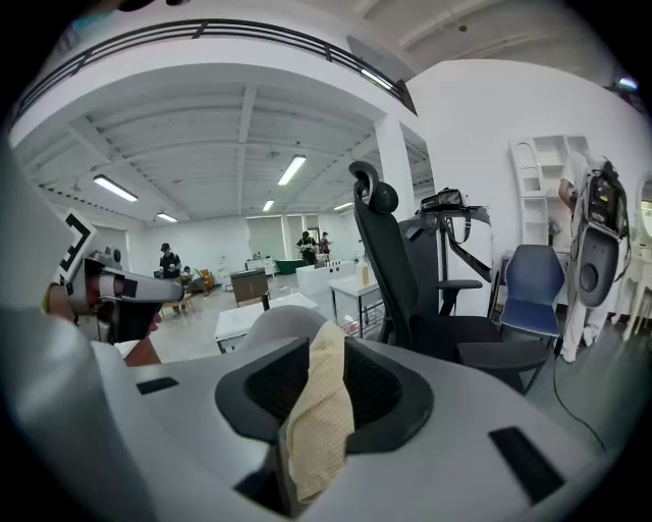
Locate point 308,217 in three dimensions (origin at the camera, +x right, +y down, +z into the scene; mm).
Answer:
(-700, -1652, 5532)

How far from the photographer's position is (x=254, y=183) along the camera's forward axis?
3.338 meters

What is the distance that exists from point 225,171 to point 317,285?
3.221m

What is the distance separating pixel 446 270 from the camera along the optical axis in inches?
33.47

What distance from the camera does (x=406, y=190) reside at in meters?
1.495

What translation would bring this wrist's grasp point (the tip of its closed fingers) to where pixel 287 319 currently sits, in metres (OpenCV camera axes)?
(-0.083, 0.078, 0.228)

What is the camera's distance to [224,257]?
483.2cm

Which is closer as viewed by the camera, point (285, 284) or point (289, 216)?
point (285, 284)

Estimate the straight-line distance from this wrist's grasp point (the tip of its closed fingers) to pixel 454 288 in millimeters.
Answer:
827

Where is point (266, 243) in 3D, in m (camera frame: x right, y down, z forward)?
(-2.236, -0.706, 5.421)

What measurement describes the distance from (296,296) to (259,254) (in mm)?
4591

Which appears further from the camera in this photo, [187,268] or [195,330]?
[187,268]

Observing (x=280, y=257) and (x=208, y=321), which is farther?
(x=280, y=257)

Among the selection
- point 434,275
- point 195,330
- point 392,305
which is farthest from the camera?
point 195,330

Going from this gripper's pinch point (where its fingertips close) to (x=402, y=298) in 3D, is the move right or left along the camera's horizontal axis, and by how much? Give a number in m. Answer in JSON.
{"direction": "right", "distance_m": 0.226}

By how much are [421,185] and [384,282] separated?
5.356 meters

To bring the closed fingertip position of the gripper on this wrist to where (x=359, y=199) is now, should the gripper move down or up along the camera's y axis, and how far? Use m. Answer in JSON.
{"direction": "up", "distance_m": 0.218}

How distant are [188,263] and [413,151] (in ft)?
23.538

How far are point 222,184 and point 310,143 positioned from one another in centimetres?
227.7

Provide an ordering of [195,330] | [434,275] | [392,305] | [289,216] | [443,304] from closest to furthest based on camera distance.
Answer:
1. [392,305]
2. [443,304]
3. [434,275]
4. [195,330]
5. [289,216]

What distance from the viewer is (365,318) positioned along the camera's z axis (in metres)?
1.592

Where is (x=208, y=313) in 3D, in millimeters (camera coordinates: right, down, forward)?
(-2620, 1130, 2808)

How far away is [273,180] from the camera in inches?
136.19

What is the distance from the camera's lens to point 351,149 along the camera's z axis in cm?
248.2

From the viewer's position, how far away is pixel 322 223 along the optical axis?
19.057ft

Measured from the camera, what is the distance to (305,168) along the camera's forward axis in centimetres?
311.4

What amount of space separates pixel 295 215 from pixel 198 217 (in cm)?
354.9
